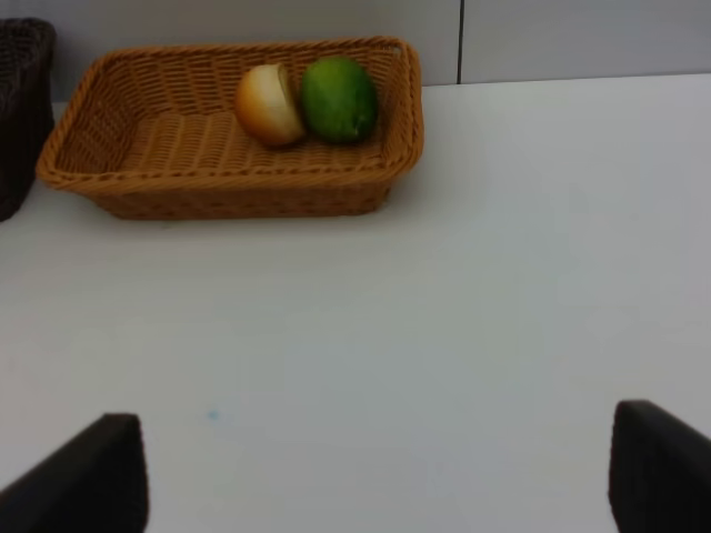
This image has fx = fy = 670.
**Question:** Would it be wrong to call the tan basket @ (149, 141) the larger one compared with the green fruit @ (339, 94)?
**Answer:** No

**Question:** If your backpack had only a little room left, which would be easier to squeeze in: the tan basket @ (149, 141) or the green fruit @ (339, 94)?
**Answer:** The green fruit

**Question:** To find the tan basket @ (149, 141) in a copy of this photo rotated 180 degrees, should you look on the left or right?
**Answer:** Right

